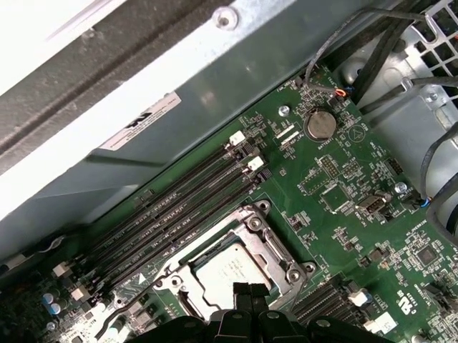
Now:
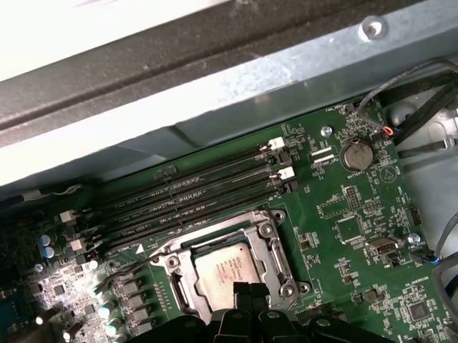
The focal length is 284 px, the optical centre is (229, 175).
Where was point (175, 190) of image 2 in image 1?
[157, 212]
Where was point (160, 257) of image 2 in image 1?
[163, 280]
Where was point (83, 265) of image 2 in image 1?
[92, 310]
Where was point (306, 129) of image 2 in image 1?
[264, 115]
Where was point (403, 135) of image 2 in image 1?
[359, 91]
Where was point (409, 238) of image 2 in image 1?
[396, 188]
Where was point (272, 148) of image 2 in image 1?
[234, 143]
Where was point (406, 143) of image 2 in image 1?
[366, 98]
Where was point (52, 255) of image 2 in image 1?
[59, 310]
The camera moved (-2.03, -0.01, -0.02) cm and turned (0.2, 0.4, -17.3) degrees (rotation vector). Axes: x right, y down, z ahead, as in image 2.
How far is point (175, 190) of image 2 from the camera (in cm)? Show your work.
Same point in image 1: (157, 212)
Lens distortion: small
With the camera's turn undone = (157, 212) rotated by (-0.2, -0.4, 17.3) degrees = (147, 190)
Parallax in x = 147 - 175 = -28 px
Pixels from centre = 147 - 229 = -82 px
Depth = (focal length * move right - pixels from centre * move ahead) / parallax = (284 * (-2.03) - (-82) * (-0.02)) / (-28) = (-576.52 - 1.64) / (-28) = -578.16 / (-28) = 20.6 cm
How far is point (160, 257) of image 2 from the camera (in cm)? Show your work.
Same point in image 1: (163, 280)
Lens distortion: small
With the camera's turn undone = (163, 280) rotated by (-0.2, -0.4, 17.3) degrees = (132, 257)
Parallax in x = 132 - 160 = -28 px
Pixels from centre = 132 - 229 = -97 px
Depth = (focal length * move right - pixels from centre * move ahead) / parallax = (284 * (-2.03) - (-97) * (-0.02)) / (-28) = (-576.52 - 1.94) / (-28) = -578.46 / (-28) = 20.7 cm
